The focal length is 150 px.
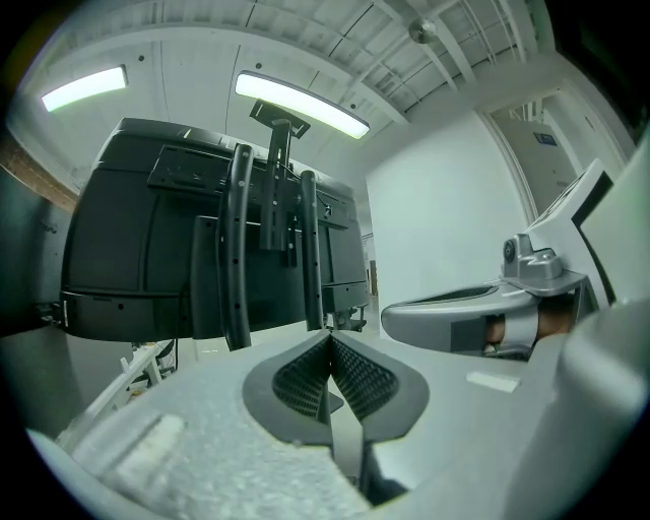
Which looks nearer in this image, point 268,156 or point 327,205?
point 268,156

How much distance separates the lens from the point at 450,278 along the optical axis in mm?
985

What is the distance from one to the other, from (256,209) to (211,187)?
130mm

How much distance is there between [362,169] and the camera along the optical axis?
187.3 centimetres

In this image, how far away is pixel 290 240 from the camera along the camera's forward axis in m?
0.48

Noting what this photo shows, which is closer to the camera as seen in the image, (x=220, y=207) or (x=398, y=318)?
(x=398, y=318)

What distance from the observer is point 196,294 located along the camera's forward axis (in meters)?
0.29

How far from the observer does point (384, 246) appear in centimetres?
155.9

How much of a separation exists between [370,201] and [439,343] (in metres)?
1.87

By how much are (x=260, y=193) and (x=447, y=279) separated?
4.354 feet

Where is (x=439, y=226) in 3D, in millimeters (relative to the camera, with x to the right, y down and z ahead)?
(917, -242, 1070)

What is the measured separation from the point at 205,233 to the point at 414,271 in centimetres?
144.4

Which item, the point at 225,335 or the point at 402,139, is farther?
the point at 402,139

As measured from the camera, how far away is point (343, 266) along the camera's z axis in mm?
665

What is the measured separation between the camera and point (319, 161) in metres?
2.14

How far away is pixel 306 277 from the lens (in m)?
0.42

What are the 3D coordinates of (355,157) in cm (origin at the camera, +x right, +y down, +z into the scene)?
(44.2, -146.1, 201.7)
